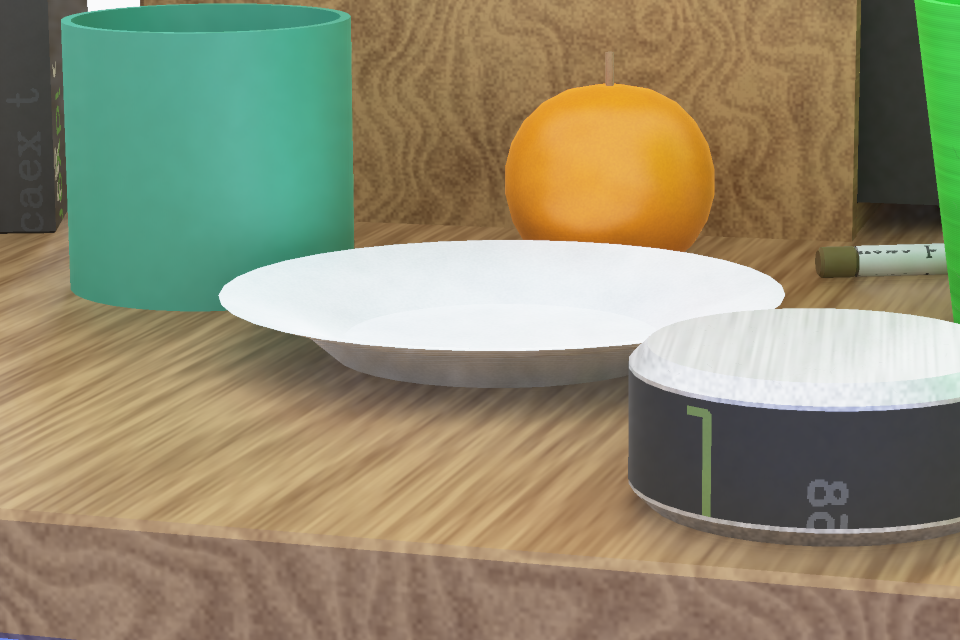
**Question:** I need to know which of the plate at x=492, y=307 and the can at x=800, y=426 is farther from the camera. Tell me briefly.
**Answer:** I think the plate.

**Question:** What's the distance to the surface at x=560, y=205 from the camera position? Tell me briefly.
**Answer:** About 867 mm.

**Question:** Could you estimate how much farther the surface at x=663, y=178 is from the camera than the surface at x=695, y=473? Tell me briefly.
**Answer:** It's 251 mm farther away.

